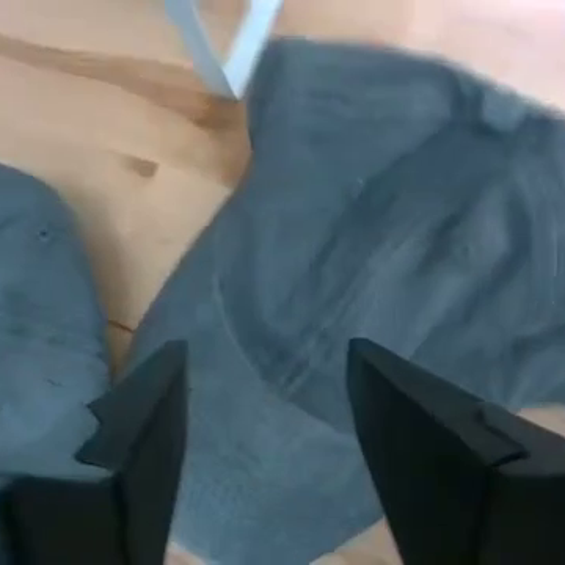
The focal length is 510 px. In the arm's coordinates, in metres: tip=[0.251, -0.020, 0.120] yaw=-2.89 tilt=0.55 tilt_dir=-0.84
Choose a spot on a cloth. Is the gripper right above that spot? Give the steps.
Cloth: at (433, 228)
Going straight down, the gripper lands at: (322, 357)
Offset right in the image ≈ 0.041 m
Offset up in the image ≈ 0.047 m
Image right, in the arm's axes = (cos(yaw), sin(yaw)) = (cos(-2.89), sin(-2.89)) = (-0.969, -0.249)
Image up, in the arm's axes = (-sin(yaw), cos(yaw)) = (0.249, -0.969)
Move = offset right × image right + offset up × image up = 0.041 × (-0.969, -0.249) + 0.047 × (0.249, -0.969) = (-0.028, -0.056) m
New position = tip + move = (0.251, -0.020) + (-0.028, -0.056) = (0.223, -0.076) m
Length of the move = √((-0.028)² + (-0.056)²) = 0.063 m
Lined up (within 0.02 m)? 0.063 ≥ 0.02, so no
